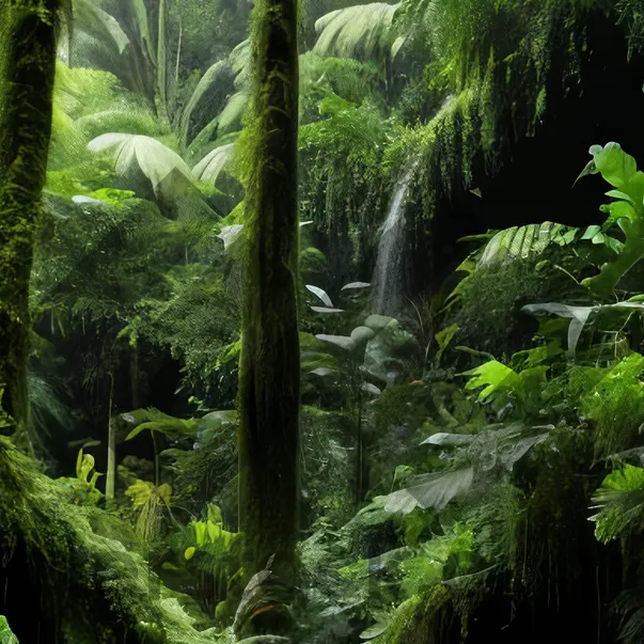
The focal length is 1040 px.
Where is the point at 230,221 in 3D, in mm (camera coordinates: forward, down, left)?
(16300, -1558, 1434)

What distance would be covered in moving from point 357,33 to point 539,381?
41.8 feet

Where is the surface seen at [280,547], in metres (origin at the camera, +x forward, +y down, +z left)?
(9.93, 2.17, 0.40)

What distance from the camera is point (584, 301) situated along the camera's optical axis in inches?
461

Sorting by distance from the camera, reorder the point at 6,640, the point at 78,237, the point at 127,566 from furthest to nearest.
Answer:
the point at 78,237 > the point at 127,566 > the point at 6,640

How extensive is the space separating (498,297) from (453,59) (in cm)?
333

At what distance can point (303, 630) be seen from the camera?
11.6m

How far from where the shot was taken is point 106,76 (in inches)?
923

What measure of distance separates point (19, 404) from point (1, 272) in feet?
2.93

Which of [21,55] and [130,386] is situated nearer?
[21,55]

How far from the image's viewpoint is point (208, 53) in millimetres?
29488

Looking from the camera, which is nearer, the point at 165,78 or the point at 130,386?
the point at 130,386

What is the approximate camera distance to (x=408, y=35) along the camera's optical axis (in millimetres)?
16157

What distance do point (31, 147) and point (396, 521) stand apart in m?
7.04

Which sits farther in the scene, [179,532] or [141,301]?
[141,301]

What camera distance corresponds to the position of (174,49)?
1164 inches

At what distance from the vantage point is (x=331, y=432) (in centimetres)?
1520

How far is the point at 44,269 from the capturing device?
61.1ft

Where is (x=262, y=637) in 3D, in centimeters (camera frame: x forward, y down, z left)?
(637, 195, 37)

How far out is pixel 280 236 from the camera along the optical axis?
424 inches

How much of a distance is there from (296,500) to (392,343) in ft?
17.4

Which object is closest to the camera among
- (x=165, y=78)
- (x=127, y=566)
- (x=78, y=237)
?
(x=127, y=566)

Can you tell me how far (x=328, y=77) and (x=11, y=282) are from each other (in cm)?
1465
